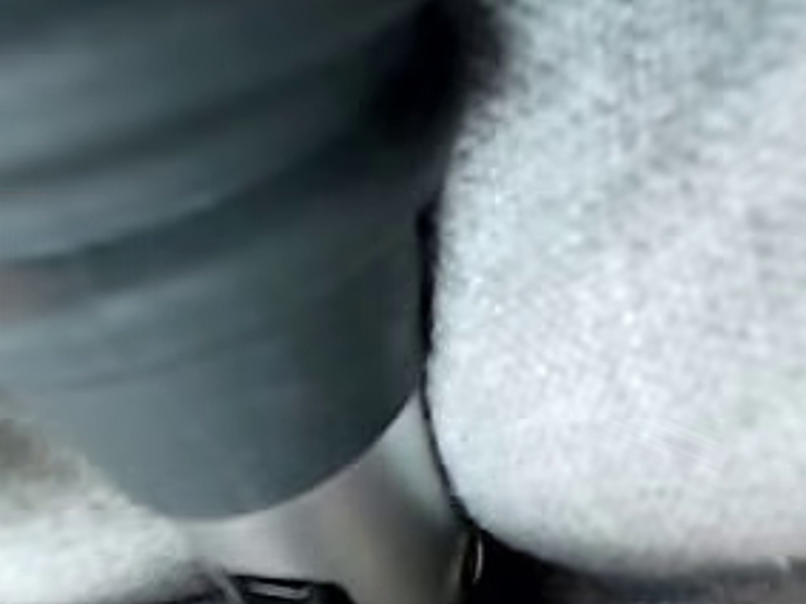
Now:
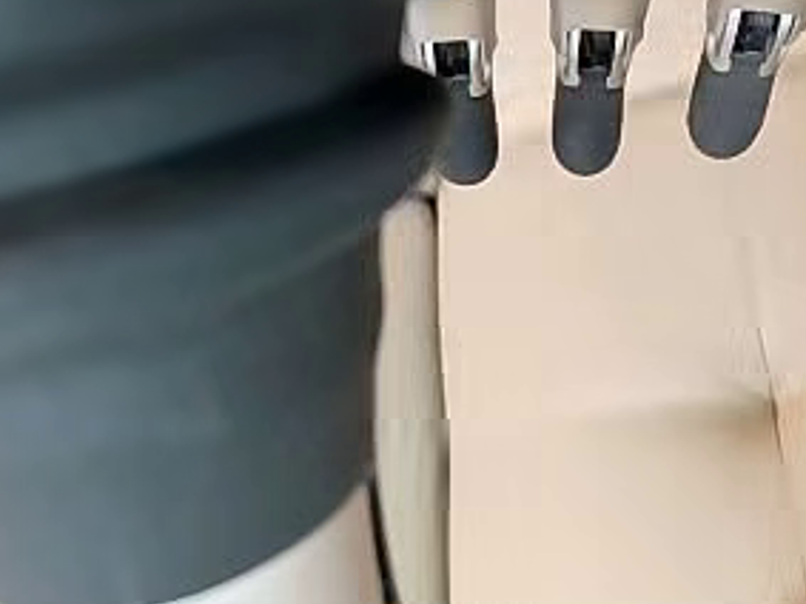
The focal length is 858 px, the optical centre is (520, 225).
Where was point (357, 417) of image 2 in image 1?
on the gripper
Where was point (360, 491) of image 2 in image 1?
on the gripper
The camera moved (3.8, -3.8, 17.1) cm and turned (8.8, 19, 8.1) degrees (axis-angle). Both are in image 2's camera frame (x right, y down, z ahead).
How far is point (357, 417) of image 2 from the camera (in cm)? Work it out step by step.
Match in image 1: it moves with the camera, so can't triangulate
Depth by eye ≈ 6.9 cm
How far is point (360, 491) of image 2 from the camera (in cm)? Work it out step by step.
Match in image 1: it moves with the camera, so can't triangulate
Depth by eye ≈ 7.1 cm
